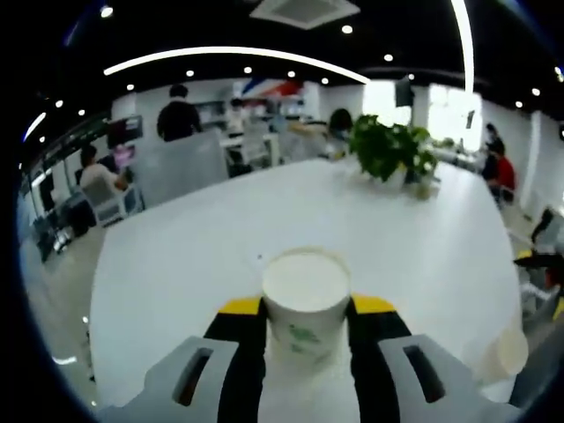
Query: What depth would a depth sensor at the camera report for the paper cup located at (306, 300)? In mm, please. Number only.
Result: 87
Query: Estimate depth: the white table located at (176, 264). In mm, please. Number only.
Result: 357
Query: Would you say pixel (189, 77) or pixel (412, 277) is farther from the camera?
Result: pixel (189, 77)
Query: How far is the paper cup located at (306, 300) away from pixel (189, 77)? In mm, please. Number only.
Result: 5313
